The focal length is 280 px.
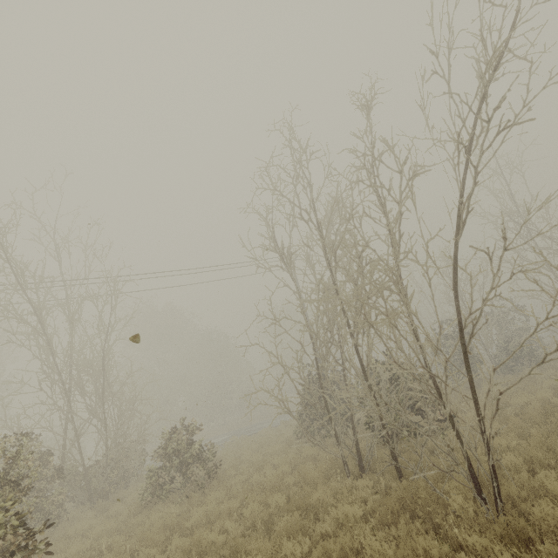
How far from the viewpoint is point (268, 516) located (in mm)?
7117

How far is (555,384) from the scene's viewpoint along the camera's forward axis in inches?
464

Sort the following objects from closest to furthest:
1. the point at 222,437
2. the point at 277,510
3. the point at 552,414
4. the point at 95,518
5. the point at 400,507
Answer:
the point at 400,507
the point at 277,510
the point at 552,414
the point at 95,518
the point at 222,437

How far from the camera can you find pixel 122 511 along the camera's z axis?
35.1ft

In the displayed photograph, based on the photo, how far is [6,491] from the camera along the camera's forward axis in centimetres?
557

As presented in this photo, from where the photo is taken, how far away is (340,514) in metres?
5.69

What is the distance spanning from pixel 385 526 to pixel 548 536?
250 cm

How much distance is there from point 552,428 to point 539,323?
5.83 meters

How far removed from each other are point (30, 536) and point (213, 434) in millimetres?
29063

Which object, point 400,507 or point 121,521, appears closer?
point 400,507

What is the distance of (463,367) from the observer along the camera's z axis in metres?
16.9

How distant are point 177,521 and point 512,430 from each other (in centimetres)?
1034

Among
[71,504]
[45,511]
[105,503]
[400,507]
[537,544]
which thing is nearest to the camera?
[537,544]

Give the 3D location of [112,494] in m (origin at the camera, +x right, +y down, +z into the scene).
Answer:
(-8.14, 10.53, 13.61)

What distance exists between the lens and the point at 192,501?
9.99 m

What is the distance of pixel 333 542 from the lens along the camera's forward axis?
5.09 m

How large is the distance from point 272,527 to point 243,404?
33.6 m

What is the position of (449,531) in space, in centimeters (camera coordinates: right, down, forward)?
(284, 421, 465)

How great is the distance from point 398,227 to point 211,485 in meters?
11.4

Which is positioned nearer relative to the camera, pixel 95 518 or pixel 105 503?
pixel 95 518

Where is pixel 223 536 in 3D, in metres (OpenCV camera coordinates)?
(-1.26, 5.88, 6.37)

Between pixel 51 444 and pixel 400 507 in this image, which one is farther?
pixel 51 444

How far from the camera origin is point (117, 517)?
394 inches
